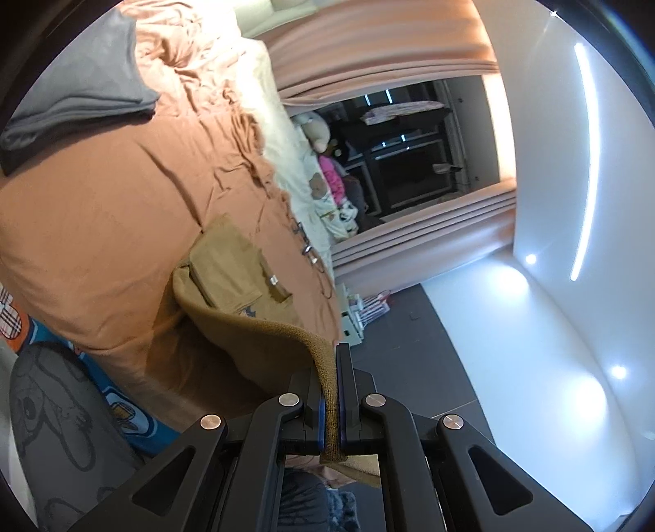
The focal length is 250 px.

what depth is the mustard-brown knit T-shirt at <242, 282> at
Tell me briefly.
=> About 0.52 m.
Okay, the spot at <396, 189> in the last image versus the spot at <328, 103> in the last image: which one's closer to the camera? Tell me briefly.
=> the spot at <328, 103> in the last image
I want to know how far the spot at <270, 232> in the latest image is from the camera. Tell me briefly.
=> Estimated at 0.83 m.
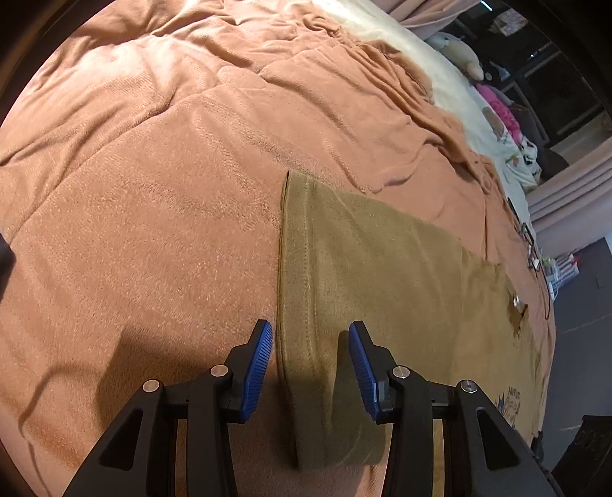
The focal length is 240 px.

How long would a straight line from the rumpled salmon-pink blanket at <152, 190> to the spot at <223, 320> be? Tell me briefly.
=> My estimate is 0.08 m.
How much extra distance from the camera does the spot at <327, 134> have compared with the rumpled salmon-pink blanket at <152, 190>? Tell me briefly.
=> 0.09 m farther.
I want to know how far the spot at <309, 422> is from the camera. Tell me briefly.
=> That's 0.10 m.
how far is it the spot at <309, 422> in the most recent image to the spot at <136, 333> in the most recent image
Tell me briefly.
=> Estimated: 0.10 m.
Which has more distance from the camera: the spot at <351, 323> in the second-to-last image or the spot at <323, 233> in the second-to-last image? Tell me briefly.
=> It's the spot at <351, 323> in the second-to-last image.
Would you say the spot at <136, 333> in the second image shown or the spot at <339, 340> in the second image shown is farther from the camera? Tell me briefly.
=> That would be the spot at <339, 340> in the second image shown.
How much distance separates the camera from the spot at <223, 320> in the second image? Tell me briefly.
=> 0.10 m.
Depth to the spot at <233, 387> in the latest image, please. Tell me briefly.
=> It's roughly 0.07 m from the lens.
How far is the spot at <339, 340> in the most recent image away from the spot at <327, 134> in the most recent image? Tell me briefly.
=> Roughly 0.17 m.
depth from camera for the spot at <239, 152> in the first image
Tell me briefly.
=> It's roughly 0.74 m from the lens.
